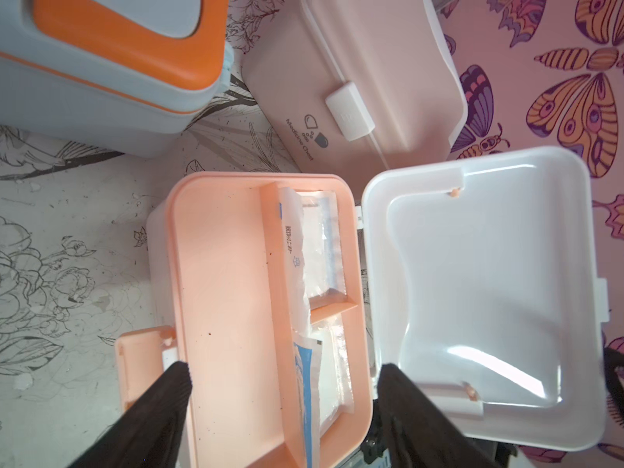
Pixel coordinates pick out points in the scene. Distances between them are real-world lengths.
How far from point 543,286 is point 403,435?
0.651 ft

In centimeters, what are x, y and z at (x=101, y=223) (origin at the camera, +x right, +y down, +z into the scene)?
(-18.9, -0.9, 21.6)

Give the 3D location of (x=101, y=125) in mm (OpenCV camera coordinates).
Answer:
(-144, -69, 164)

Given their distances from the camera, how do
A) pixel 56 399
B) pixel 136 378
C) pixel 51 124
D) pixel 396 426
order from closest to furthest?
pixel 396 426 < pixel 136 378 < pixel 51 124 < pixel 56 399

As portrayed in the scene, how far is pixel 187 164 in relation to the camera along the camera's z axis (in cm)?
26.6

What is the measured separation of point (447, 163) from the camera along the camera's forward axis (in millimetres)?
236

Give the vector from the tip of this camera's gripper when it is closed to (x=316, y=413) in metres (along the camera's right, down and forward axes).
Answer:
(0.011, 0.061, 0.078)

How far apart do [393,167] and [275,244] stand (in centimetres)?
14.8

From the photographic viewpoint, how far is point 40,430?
0.616 ft

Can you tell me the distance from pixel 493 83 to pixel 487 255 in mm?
517

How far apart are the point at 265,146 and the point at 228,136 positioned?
0.050 meters

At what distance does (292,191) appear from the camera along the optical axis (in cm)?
17.0

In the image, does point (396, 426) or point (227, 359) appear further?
point (227, 359)

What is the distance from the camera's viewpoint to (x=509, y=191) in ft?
0.734

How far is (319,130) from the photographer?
0.292 meters

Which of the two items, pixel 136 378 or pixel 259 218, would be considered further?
pixel 259 218

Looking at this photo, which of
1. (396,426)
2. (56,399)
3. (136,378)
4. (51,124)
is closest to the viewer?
(396,426)

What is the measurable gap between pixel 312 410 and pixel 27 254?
24.3 cm

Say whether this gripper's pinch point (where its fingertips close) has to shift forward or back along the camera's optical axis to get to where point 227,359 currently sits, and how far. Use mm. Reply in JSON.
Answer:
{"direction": "forward", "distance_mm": 85}

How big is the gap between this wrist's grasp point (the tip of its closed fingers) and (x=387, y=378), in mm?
37

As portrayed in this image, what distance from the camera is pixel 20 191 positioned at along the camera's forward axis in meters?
0.183

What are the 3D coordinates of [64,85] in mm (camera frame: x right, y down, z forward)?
(-123, -69, 116)

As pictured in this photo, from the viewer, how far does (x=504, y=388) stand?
23.5 cm

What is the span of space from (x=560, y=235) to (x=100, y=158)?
37.6 cm

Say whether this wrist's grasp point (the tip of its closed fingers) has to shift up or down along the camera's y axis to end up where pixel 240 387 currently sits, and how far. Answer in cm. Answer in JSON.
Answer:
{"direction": "down", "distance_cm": 5.5}

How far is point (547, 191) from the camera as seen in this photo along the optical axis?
8.33 inches

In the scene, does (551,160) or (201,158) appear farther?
(201,158)
